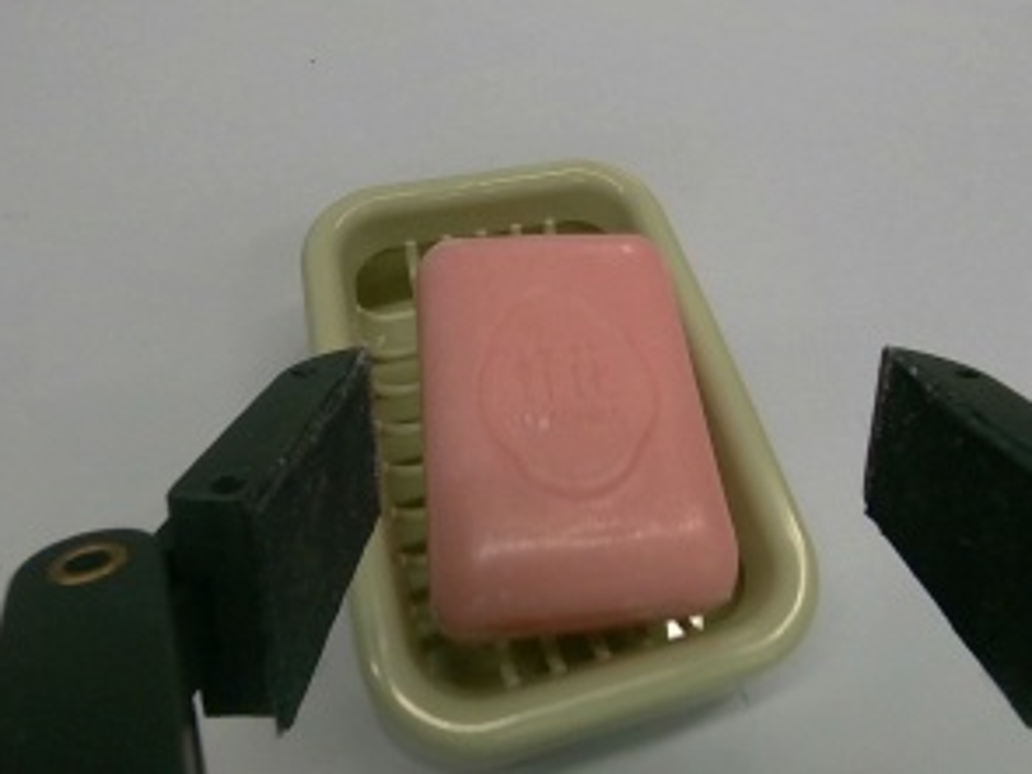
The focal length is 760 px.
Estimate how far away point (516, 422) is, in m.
0.136
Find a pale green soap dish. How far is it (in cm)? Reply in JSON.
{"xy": [484, 705], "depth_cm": 12.5}
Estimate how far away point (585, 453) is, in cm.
13.4
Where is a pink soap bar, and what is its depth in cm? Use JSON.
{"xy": [582, 523], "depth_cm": 12.8}
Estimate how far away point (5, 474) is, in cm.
17.0
